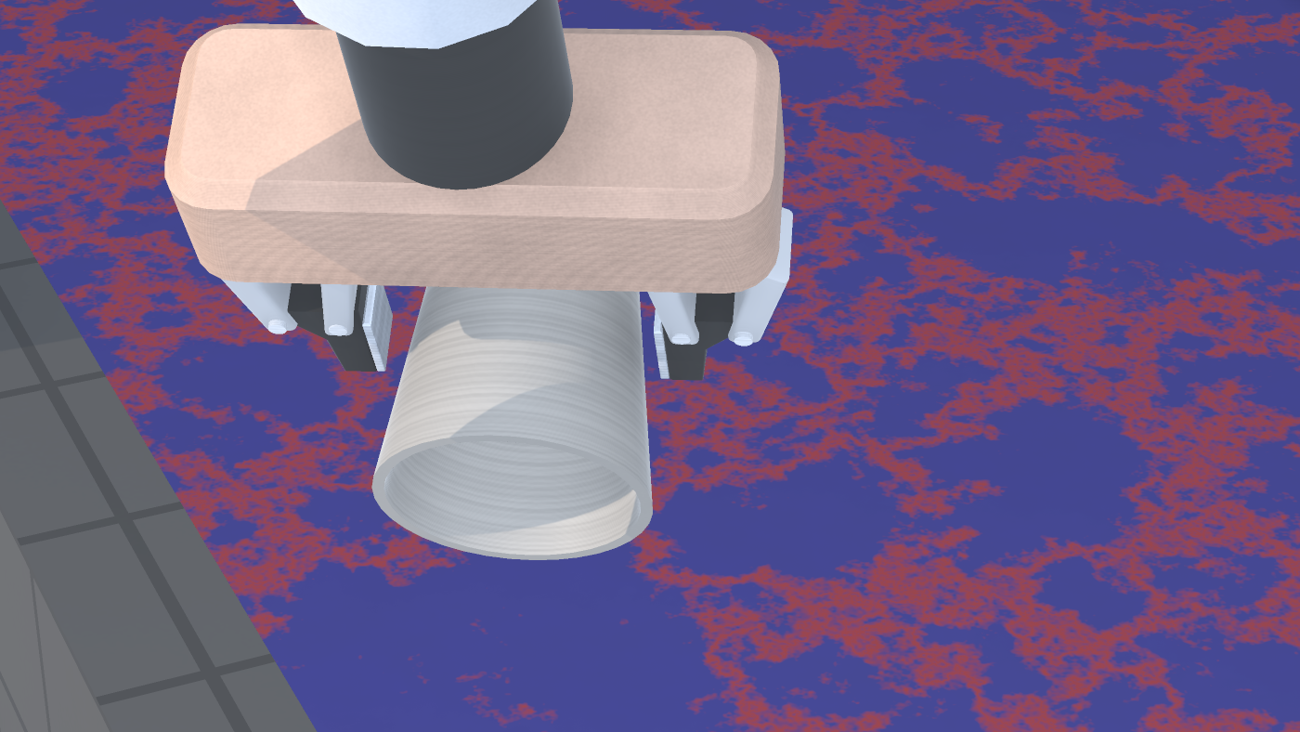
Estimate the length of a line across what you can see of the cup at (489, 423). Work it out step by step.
True size ≈ 6.3 cm
Endpoints: (389, 421), (646, 427)
Size in pixels = √((646 - 389)² + (427 - 421)²) = 257 px
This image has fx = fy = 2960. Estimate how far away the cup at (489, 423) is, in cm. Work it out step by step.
Distance from the camera = focal length · true size / size in pixels = 2960 · 6.3 / 257 = 72.6 cm
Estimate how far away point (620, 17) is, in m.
3.743
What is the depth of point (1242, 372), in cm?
297.8
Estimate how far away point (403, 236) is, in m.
0.651
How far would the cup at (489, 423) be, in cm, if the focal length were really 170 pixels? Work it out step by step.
Distance from the camera = focal length · true size / size in pixels = 170 · 6.3 / 257 = 4.2 cm
